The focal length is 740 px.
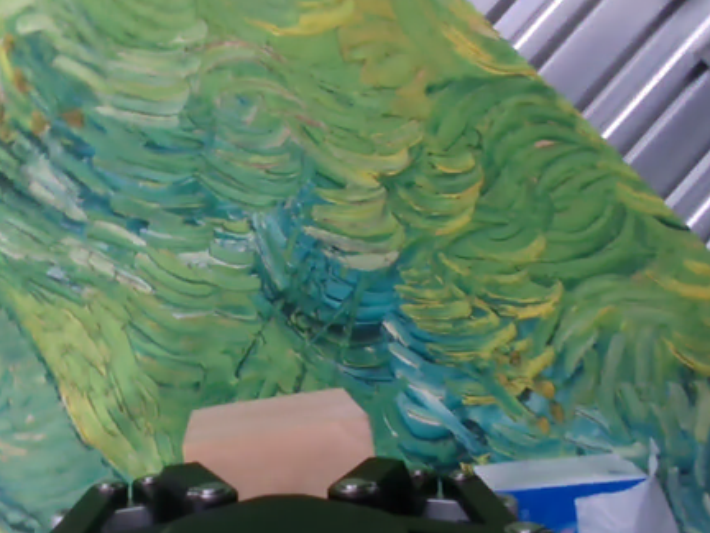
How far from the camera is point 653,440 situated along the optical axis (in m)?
0.50

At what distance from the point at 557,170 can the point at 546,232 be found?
0.131ft

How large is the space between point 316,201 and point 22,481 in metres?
0.25

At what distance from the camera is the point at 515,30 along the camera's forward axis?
0.48m

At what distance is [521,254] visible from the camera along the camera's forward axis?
48.3 cm

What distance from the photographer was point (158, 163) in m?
0.45

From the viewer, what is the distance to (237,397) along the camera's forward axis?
0.46 meters

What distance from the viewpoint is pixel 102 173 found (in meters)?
0.44

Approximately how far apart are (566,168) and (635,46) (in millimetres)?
88

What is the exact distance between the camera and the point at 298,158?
46.0 cm

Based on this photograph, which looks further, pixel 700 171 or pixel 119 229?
pixel 700 171

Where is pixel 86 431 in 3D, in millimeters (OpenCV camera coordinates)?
(-167, 103, 452)

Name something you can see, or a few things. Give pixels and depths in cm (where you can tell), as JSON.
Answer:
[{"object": "held block", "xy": [276, 441]}, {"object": "blue packet", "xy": [579, 499], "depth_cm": 44.7}]

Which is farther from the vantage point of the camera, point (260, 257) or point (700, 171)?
point (700, 171)

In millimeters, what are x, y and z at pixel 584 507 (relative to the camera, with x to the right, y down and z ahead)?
(133, 140, 447)

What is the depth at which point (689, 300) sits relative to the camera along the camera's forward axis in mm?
498

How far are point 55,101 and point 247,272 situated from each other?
156 mm
